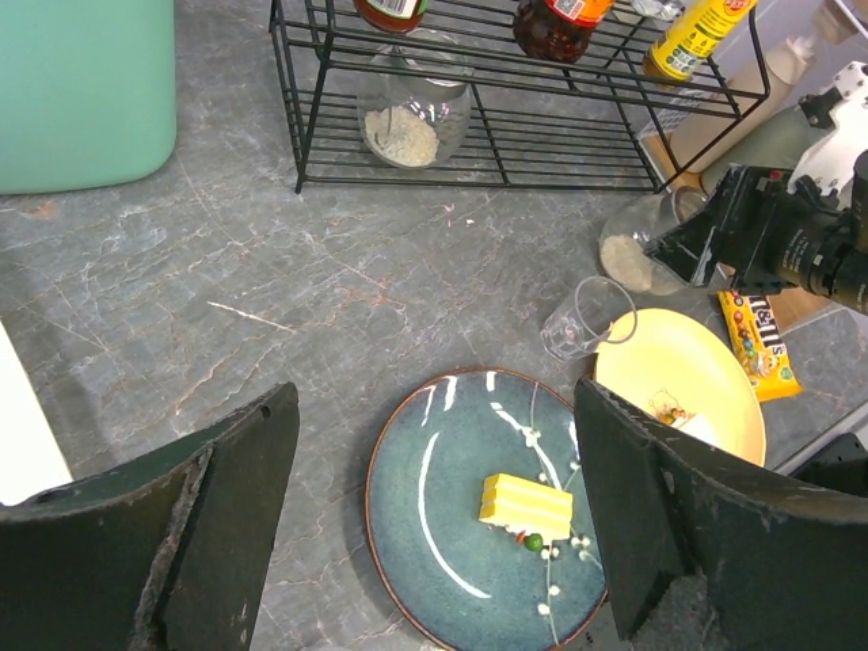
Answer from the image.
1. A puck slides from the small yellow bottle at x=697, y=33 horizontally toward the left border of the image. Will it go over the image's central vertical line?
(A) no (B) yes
(B)
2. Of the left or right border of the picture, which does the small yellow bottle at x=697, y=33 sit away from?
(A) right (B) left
(B)
